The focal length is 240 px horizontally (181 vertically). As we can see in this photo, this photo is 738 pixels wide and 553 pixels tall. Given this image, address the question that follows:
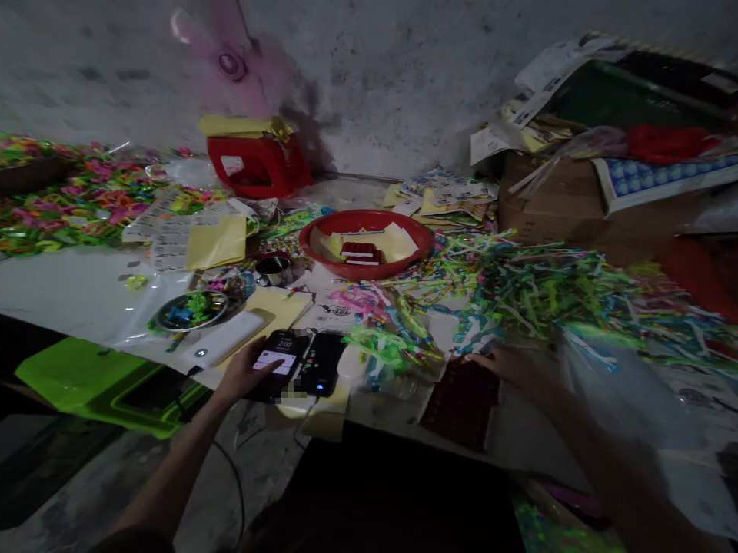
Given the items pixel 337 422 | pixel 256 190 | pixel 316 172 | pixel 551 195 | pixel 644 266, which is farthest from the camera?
pixel 316 172

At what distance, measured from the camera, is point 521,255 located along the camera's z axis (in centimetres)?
63.6

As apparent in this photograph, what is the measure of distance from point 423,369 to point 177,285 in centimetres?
66.3

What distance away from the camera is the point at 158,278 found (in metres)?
0.652

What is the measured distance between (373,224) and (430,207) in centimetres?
21.2

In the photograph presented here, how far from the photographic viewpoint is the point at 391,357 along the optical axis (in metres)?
0.450

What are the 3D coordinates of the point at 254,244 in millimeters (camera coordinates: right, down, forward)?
(-366, -136, 769)

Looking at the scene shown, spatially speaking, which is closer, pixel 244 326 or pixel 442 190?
pixel 244 326

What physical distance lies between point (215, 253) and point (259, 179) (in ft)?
2.348

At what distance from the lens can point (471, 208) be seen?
0.739m

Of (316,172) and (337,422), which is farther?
(316,172)

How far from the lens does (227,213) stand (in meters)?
0.852

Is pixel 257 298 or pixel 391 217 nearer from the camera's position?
pixel 257 298

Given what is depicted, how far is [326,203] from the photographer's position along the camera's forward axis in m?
0.980

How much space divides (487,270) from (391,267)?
0.266 m

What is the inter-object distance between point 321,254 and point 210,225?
17.85 inches

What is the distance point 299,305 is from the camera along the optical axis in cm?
57.4

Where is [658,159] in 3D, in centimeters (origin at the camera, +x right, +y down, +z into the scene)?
(55.1, -29.6, 44.8)

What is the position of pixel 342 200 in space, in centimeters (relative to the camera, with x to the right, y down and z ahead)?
(-11.1, -42.8, 101.0)

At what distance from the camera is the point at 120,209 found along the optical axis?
81.9 centimetres

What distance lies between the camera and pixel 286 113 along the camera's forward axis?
1056mm

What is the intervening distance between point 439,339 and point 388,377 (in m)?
0.155

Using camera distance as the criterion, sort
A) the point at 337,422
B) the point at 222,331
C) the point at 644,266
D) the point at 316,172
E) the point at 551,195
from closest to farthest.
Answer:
the point at 337,422 < the point at 222,331 < the point at 551,195 < the point at 644,266 < the point at 316,172
